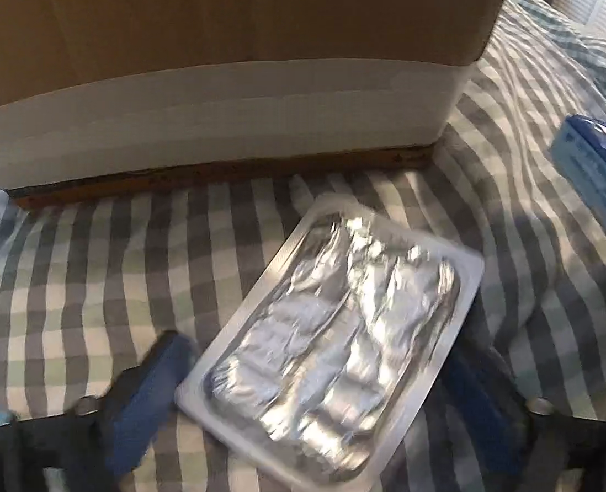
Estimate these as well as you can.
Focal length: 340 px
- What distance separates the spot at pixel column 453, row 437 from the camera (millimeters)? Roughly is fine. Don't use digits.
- seventy-four millimetres
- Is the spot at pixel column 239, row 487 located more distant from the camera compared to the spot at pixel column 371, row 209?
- no
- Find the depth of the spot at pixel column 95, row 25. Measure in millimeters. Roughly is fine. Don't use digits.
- sixty-six millimetres
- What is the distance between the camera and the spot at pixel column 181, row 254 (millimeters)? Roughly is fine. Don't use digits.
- ninety-seven millimetres
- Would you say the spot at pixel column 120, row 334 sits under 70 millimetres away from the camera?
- no
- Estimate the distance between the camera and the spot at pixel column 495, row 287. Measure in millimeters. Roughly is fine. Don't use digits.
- eighty-seven millimetres
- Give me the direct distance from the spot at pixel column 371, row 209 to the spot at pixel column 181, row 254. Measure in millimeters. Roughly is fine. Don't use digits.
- fifty-nine millimetres
